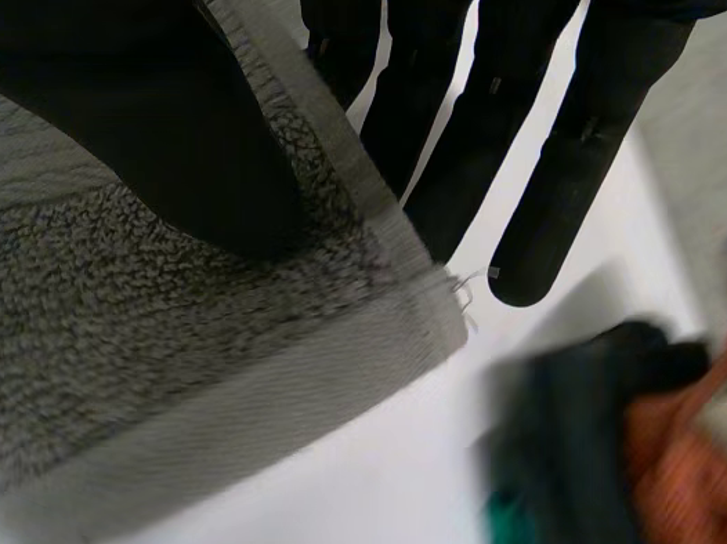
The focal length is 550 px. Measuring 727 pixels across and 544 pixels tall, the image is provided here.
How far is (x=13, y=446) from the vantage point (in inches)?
5.17

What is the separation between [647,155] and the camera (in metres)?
0.581

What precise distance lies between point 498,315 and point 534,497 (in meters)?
0.101

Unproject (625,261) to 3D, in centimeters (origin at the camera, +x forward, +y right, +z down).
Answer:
(46.2, 22.1, -0.9)

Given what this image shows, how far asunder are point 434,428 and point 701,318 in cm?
47.7

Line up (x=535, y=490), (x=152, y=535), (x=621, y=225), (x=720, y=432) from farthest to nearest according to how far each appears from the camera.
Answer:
(x=621, y=225) → (x=535, y=490) → (x=720, y=432) → (x=152, y=535)

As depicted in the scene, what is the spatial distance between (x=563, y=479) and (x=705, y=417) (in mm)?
59

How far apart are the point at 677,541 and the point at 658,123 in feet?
1.599

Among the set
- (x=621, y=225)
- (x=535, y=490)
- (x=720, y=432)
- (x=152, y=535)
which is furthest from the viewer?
(x=621, y=225)

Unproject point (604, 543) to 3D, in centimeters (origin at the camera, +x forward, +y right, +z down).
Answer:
(21.1, 9.5, 10.7)

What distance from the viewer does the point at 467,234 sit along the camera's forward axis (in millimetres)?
302

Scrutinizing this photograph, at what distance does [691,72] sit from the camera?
0.538m

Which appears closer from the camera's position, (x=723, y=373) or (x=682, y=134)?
(x=723, y=373)

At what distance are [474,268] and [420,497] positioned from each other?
12.5 cm

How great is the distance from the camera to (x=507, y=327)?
30.5 centimetres

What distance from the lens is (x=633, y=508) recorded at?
21.0 centimetres

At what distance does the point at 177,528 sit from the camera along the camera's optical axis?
0.516ft

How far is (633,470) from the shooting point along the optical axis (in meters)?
0.215

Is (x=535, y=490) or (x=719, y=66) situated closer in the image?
(x=535, y=490)

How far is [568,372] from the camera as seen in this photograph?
8.87 inches

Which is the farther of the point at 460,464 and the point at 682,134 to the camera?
the point at 682,134

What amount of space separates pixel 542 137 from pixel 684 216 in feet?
0.887

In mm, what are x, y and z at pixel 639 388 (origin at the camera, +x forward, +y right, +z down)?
(233, 118, 50)
